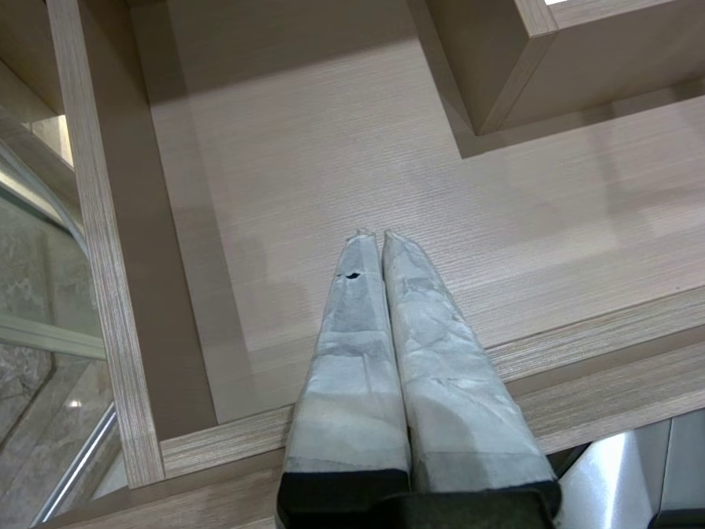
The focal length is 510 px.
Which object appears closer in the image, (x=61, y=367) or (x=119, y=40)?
(x=119, y=40)

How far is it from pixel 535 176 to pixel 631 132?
0.295ft

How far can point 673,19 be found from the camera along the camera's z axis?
1.076 ft

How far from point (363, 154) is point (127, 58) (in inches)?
7.43

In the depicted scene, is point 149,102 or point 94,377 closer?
point 149,102

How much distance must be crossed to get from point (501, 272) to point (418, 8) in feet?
0.78

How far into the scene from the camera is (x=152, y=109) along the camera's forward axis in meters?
0.41

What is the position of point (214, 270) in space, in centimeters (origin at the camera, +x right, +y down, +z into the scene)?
(-10.2, 0.5, 37.5)

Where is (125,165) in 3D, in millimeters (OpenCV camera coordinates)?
(-135, -58, 301)

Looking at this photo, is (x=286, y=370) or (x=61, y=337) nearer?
(x=286, y=370)

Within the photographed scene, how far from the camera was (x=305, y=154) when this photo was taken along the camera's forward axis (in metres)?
0.40

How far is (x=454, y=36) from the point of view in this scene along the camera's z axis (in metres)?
0.40

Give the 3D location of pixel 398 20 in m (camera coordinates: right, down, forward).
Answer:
(0.038, -0.206, 0.438)

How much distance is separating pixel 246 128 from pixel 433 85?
155mm

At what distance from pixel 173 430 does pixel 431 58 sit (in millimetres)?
345

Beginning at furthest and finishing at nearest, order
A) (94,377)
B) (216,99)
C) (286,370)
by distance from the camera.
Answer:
(94,377), (216,99), (286,370)

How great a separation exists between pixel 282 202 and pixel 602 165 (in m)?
0.25

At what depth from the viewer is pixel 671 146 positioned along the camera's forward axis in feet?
1.37

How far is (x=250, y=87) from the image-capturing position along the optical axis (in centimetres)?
41.6

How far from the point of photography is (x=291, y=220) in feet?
1.27

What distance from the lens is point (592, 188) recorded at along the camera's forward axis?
0.41 meters

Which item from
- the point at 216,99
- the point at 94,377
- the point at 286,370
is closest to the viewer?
the point at 286,370

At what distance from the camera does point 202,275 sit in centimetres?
37.4
